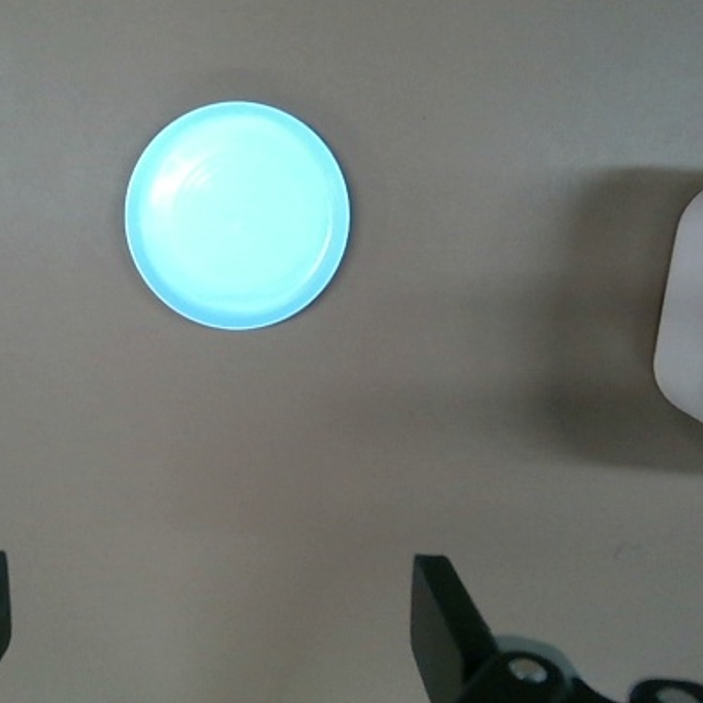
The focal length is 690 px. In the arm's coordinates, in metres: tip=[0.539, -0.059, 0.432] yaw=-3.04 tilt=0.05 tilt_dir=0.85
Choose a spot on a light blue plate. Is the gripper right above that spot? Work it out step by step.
Light blue plate: pixel (237, 202)
Going straight down, the gripper lands at: (261, 343)
Error right in the picture ≈ -0.018 m
Error up in the picture ≈ 0.120 m
Picture right, in the arm's axes = (cos(yaw), sin(yaw)) = (cos(-3.04), sin(-3.04)) = (-0.995, -0.101)
Picture up, in the arm's axes = (-sin(yaw), cos(yaw)) = (0.101, -0.995)
Move = error right × picture right + error up × picture up = -0.018 × (-0.995, -0.101) + 0.120 × (0.101, -0.995) = (0.030, -0.118) m
Target = tip + move = (0.539, -0.059) + (0.030, -0.118) = (0.569, -0.177) m
Length of the move = √(0.030² + (-0.118)²) = 0.122 m
Lined up (within 0.02 m)? 0.122 ≥ 0.02, so no
